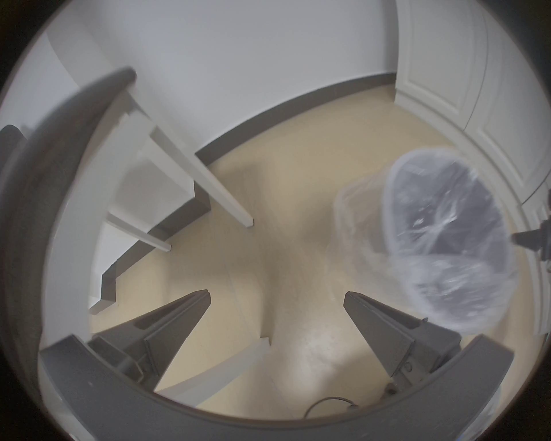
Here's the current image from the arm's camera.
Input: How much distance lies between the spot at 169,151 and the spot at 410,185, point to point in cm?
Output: About 36.4 cm
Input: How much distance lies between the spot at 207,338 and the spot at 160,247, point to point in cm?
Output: About 37.5 cm
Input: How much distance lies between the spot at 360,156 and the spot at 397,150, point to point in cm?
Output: About 16.1 cm
